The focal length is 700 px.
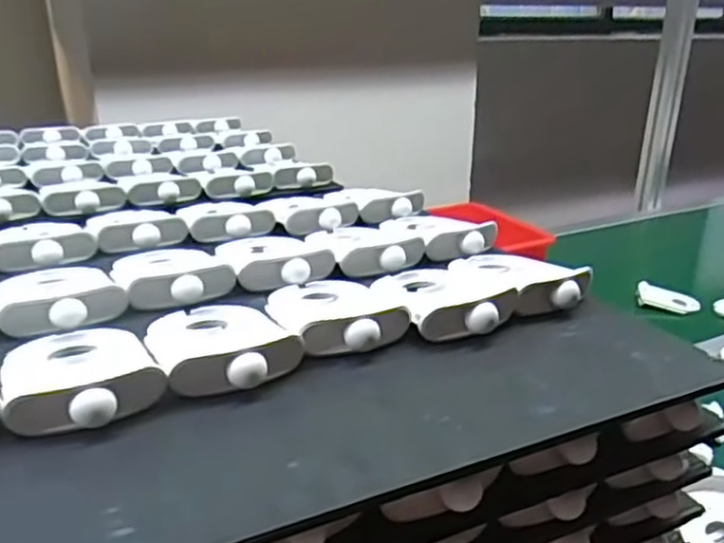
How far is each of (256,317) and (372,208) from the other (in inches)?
7.55

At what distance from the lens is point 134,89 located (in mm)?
1397

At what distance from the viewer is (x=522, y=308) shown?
371 millimetres

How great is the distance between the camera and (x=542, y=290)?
1.226ft

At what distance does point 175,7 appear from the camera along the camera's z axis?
4.438 ft

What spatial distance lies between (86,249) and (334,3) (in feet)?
3.516

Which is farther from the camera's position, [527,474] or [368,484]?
[527,474]

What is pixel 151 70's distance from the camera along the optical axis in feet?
4.571

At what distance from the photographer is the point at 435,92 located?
4.824 feet

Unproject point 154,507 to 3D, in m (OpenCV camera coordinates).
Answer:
(-0.068, 0.077, 0.230)

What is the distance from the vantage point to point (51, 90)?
1473mm

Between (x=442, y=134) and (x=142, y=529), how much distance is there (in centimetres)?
135.9

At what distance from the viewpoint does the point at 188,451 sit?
26.0 cm

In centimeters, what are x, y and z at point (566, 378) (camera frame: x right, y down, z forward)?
(9.3, 4.9, 31.2)

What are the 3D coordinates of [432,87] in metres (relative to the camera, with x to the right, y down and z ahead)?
(0.147, -0.379, 1.469)

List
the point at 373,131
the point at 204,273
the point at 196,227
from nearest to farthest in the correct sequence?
1. the point at 204,273
2. the point at 196,227
3. the point at 373,131

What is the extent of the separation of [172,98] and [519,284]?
47.73 inches

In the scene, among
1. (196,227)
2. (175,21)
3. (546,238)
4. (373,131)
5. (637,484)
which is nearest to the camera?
(637,484)

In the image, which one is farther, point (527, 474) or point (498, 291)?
point (498, 291)

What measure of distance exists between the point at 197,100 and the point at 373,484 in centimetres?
131.9

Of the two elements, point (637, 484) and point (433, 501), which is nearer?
point (433, 501)

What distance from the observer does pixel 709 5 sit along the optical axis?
241.0 cm

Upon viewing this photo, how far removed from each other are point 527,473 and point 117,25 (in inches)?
50.23
